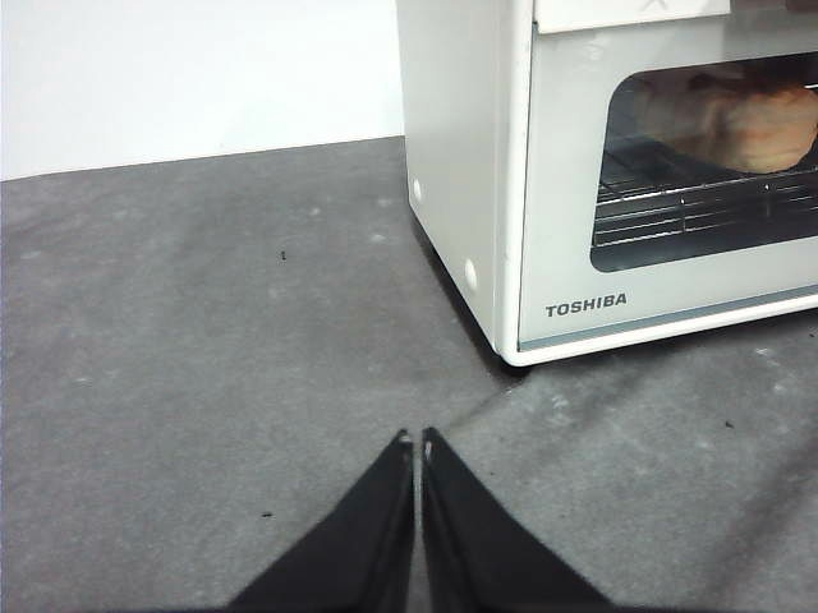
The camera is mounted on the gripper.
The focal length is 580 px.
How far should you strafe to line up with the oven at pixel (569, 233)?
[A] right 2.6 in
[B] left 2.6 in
A
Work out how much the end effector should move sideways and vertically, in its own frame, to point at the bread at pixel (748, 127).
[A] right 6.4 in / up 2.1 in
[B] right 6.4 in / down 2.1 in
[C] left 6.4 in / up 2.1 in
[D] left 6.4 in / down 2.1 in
A
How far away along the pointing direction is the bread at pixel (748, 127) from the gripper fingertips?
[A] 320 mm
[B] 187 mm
B
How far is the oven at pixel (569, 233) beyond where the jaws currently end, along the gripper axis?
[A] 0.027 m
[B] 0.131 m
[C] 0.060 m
B
